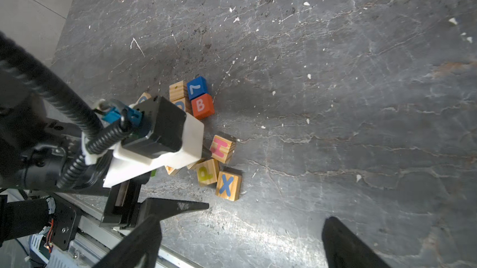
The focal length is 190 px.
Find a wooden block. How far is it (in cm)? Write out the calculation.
Position in the image: (206, 169)
Opposite edges: (197, 174), (219, 169)
Size in pixels = √((219 − 197)² + (174 − 169)²) = 23 px
Physical size ≈ 3.3 cm
Depth = focal length × physical size / size in pixels = 190 × 3.3 / 23 = 27.3 cm
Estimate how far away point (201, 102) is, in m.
0.288
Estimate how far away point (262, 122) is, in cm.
26.1
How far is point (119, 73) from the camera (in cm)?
40.7
